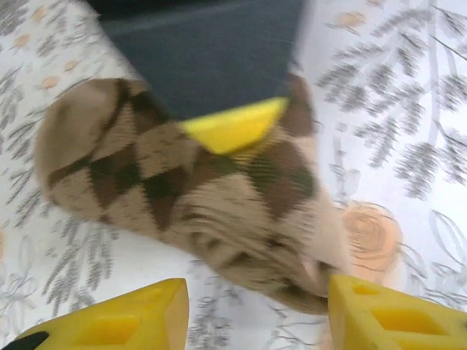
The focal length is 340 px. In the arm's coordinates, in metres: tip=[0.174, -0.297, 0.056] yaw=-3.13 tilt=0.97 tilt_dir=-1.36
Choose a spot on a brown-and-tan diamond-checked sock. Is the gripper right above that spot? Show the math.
Brown-and-tan diamond-checked sock: at (252, 211)
Where the gripper would land: (270, 300)
Error right in the image ≈ 0.000 m
Error up in the image ≈ 0.024 m
Image right, in the arm's axes = (cos(yaw), sin(yaw)) = (cos(-3.13), sin(-3.13)) = (-1.000, -0.012)
Image up, in the arm's axes = (-sin(yaw), cos(yaw)) = (0.012, -1.000)
Move = error right × image right + error up × image up = 0.000 × (-1.000, -0.012) + 0.024 × (0.012, -1.000) = (0.000, -0.024) m
Target = tip + move = (0.174, -0.297) + (0.000, -0.024) = (0.174, -0.321) m
Length of the move = √(0.000² + (-0.024)²) = 0.024 m
Lined up (within 0.02 m)? 0.024 ≥ 0.02, so no
